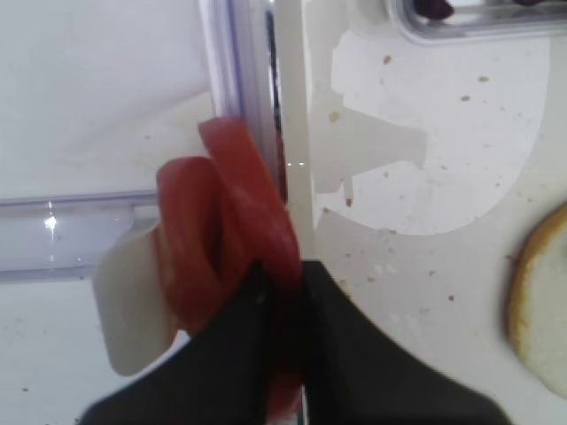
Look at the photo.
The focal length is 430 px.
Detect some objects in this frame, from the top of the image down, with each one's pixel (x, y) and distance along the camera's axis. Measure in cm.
clear plastic container: [471, 19]; 14.0 cm
round bread slice: [538, 302]; 15.9 cm

